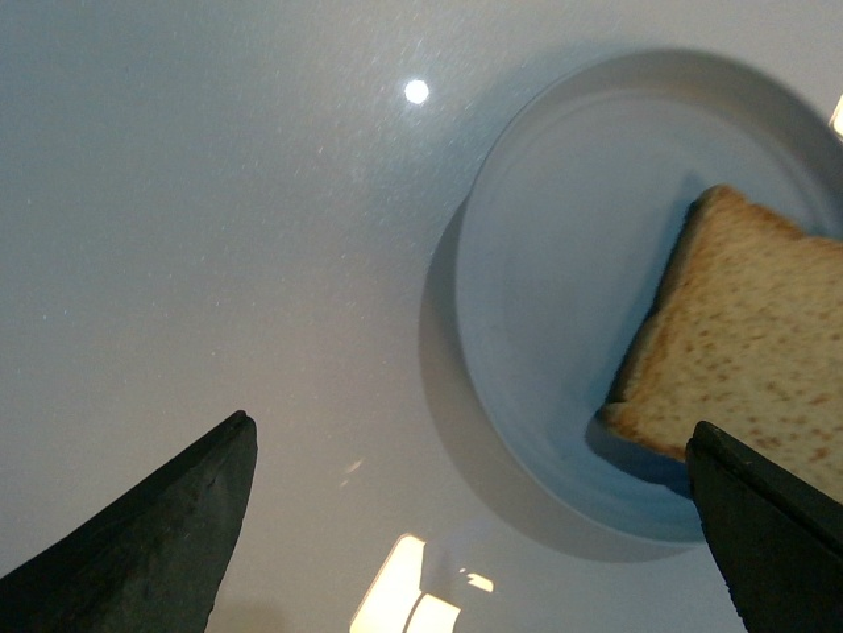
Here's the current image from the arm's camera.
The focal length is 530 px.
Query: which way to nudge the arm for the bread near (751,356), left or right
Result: Easy: right.
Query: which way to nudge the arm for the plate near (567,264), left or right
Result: Easy: right.
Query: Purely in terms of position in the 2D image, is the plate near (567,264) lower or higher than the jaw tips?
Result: The plate near (567,264) is higher in the 2D image.
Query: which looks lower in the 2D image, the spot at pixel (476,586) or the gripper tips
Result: The spot at pixel (476,586) is lower in the 2D image.
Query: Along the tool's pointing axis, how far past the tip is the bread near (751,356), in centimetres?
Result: Looks like 8.8 cm.
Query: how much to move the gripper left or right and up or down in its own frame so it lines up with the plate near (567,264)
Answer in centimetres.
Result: Move 5.4 cm right and 2.1 cm down.
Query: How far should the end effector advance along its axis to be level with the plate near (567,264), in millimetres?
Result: Approximately 129 mm.
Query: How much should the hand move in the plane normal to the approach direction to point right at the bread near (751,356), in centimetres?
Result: It's 11.7 cm right and 4.1 cm down.
